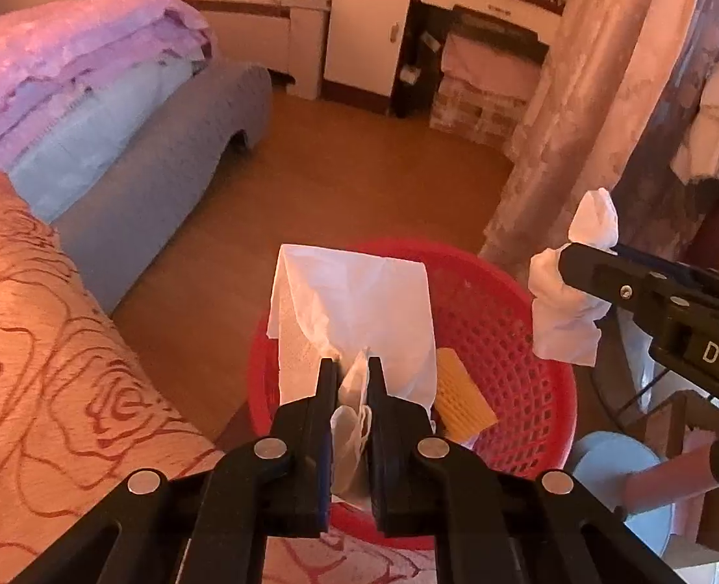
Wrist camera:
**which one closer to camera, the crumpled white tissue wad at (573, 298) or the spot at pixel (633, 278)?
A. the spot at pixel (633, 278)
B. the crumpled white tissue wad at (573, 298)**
A. the spot at pixel (633, 278)

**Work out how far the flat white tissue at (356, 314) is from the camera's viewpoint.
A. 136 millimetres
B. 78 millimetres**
A. 136 millimetres

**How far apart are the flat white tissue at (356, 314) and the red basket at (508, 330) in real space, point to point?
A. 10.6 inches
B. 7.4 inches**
B. 7.4 inches

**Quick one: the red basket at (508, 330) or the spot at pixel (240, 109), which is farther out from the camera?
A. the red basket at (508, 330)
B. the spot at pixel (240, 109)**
B. the spot at pixel (240, 109)

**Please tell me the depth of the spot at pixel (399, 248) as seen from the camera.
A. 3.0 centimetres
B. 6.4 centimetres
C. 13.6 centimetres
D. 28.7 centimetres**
D. 28.7 centimetres

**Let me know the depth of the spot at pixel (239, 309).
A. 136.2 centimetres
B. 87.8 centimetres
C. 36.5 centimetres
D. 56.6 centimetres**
B. 87.8 centimetres

